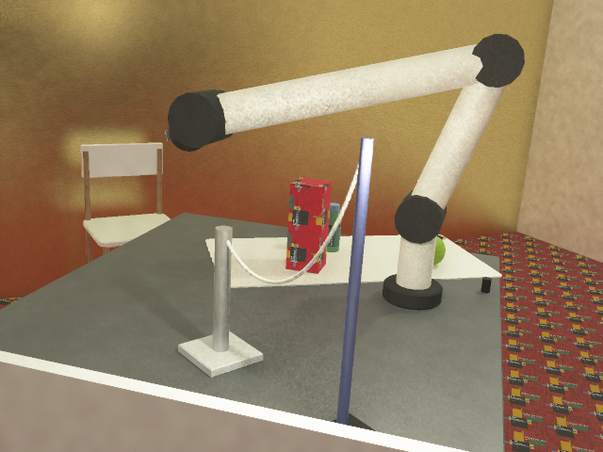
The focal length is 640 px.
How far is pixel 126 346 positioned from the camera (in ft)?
3.51

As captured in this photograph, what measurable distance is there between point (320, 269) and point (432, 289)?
27.5 centimetres

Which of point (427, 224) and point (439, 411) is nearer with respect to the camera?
point (439, 411)

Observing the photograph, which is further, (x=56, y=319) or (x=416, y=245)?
(x=416, y=245)

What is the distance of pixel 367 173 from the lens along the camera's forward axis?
73.5cm

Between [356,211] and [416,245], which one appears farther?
[416,245]

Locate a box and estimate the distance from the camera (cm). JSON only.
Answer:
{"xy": [307, 223], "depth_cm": 141.8}

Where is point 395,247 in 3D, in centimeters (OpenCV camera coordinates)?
(24.3, 5.5, 166.7)

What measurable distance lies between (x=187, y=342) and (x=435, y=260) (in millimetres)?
682

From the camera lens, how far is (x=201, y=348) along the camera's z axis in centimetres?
104.4

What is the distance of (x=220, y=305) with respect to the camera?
1.01 metres

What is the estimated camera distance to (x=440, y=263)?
5.138 ft

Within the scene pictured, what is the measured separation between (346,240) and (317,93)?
0.65 metres

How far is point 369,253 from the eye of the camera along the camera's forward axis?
1603 millimetres

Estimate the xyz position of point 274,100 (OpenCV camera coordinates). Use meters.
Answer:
(-0.046, -0.217, 1.108)

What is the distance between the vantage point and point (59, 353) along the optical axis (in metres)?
1.03

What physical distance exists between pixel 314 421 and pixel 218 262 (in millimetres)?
412

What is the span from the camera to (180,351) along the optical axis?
1.05 metres
